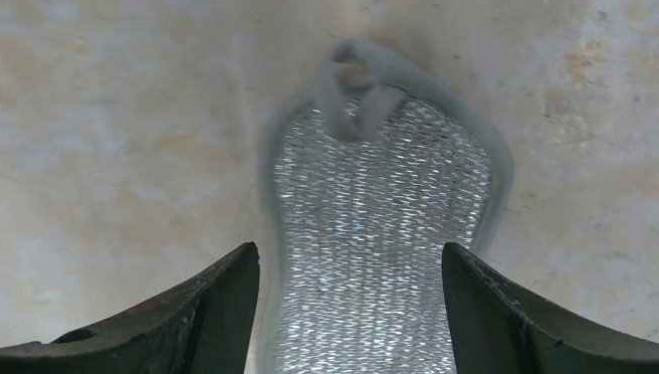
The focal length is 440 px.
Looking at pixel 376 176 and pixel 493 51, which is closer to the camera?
pixel 493 51

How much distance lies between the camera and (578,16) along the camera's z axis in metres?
0.136

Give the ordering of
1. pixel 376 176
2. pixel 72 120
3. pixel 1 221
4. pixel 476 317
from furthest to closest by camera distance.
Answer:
pixel 1 221
pixel 72 120
pixel 376 176
pixel 476 317

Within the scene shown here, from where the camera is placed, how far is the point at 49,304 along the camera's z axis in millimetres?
223

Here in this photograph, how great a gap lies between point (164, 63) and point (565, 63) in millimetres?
146

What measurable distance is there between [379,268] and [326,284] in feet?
0.078

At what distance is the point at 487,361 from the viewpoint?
94 millimetres

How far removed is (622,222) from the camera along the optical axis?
154 millimetres

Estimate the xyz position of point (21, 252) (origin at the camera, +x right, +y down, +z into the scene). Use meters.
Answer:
(-0.145, 0.031, 0.215)

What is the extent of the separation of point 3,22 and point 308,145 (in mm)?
128

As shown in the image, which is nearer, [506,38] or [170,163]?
[506,38]

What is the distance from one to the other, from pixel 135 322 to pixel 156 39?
121 millimetres

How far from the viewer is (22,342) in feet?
0.772

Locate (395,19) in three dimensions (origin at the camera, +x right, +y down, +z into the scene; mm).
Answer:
(23, -57, 148)

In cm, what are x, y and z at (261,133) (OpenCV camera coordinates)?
(-2.6, -2.1, 17.1)

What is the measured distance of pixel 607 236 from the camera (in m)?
0.157

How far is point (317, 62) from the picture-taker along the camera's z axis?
0.159 m

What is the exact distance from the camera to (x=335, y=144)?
16.6 cm

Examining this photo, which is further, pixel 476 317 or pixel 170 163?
pixel 170 163

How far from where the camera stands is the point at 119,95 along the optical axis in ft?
0.586

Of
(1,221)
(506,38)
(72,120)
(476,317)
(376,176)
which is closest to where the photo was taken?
(476,317)

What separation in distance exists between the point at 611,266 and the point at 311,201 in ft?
0.395

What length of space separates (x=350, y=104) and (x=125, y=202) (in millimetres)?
108
